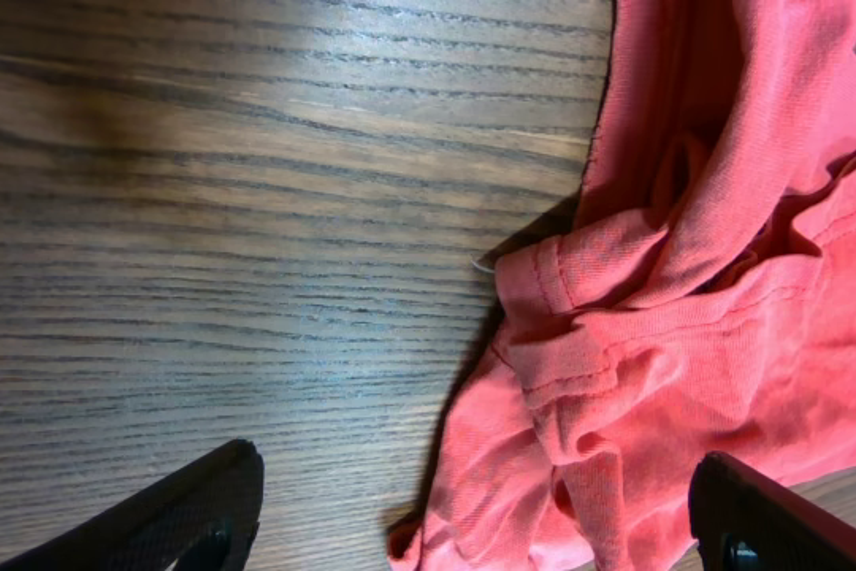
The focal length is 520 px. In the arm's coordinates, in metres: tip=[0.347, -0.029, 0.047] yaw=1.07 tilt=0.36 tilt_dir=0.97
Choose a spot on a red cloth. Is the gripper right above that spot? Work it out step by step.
Red cloth: pixel (749, 316)
Where the gripper would land: (403, 314)
Offset right in the image ≈ 0.094 m
Offset up in the image ≈ -0.002 m
Image right, in the arm's axes = (cos(yaw), sin(yaw)) = (cos(1.07), sin(1.07)) = (0.480, 0.877)
Image up, in the arm's axes = (-sin(yaw), cos(yaw)) = (-0.877, 0.480)
Move = offset right * image right + offset up * image up = 0.094 * (0.480, 0.877) + (-0.002) * (-0.877, 0.480) = (0.047, 0.081) m
New position = tip + move = (0.347, -0.029) + (0.047, 0.081) = (0.394, 0.052) m
Length of the move = sqrt(0.047^2 + 0.081^2) = 0.094 m
Lined up (within 0.02 m)? 0.094 >= 0.02, so no
